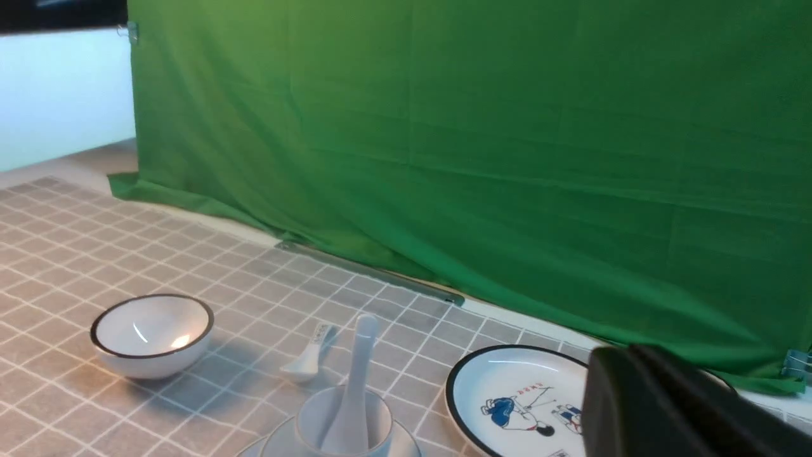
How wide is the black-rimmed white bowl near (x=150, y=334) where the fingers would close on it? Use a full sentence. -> To fit around the black-rimmed white bowl near (x=150, y=334), the fingers should spread 110 mm.
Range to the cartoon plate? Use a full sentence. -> In camera coordinates, the cartoon plate has a depth of 619 mm.
